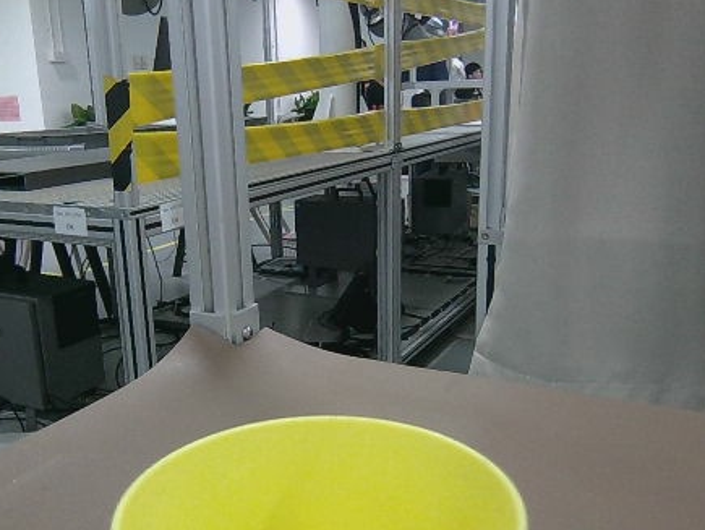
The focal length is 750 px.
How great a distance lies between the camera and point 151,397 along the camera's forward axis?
0.50m

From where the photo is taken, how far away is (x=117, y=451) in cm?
40.6

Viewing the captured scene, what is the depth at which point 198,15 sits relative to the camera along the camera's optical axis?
0.53m

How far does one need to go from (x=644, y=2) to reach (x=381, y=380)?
0.51 m

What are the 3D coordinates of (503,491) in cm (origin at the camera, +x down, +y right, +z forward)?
(4.9, 3.2, 16.1)

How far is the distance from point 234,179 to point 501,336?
48.9 cm

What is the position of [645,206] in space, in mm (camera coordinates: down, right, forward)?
(-61, 312, 823)

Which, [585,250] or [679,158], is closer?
[679,158]

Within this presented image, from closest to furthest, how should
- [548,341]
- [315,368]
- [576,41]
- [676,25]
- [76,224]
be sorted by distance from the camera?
[315,368]
[676,25]
[576,41]
[548,341]
[76,224]

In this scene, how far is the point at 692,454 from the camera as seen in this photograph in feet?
1.27

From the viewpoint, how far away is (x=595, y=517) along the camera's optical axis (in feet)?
1.09

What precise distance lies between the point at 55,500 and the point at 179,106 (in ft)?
1.03

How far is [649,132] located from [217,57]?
485mm

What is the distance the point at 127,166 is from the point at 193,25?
0.74m

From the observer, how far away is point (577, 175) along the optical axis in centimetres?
85.2

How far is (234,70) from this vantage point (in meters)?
0.55

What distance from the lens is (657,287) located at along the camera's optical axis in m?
0.84

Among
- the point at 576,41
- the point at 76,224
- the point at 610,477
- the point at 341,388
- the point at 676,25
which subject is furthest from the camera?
the point at 76,224

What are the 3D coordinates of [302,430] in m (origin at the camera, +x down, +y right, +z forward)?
(0.040, -0.012, 0.180)

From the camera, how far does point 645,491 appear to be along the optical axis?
35.3cm

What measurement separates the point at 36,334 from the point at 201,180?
130.0cm

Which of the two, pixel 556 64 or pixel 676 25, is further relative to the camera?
pixel 556 64

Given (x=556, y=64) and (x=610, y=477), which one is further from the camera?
(x=556, y=64)
